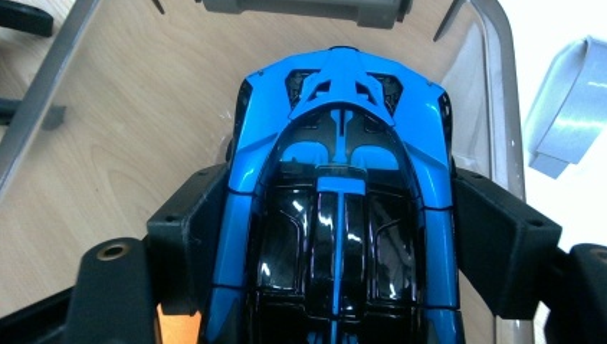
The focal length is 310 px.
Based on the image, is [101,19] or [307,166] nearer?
[307,166]

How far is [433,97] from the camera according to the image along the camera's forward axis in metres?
0.09

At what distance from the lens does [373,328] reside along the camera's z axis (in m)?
0.07

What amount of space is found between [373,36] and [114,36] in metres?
0.23

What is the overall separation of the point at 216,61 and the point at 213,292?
23.5cm

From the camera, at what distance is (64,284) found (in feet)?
0.70

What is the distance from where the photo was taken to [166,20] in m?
0.28

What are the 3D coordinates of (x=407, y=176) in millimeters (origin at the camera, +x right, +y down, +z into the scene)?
(27, 1, 82)

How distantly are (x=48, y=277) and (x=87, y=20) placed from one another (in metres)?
0.19

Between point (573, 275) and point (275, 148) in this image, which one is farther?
point (275, 148)

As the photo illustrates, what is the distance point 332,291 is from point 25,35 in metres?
0.37

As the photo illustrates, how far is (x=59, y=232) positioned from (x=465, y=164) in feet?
0.98

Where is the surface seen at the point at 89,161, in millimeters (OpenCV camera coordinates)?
(-166, -8, 241)

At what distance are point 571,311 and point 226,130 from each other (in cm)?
22.4

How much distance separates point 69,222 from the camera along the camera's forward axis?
0.23 meters

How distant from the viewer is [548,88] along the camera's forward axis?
24.3 centimetres

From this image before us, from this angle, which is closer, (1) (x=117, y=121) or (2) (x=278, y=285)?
(2) (x=278, y=285)

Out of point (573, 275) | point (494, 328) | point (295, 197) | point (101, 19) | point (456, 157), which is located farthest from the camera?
point (101, 19)

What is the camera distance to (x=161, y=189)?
231mm

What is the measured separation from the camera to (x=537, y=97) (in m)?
0.24

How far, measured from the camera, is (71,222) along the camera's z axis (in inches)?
8.92

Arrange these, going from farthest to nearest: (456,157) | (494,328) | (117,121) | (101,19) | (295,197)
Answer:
(101,19) → (117,121) → (456,157) → (494,328) → (295,197)

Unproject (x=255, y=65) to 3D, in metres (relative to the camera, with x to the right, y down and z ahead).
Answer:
(-0.040, -0.089, 0.261)
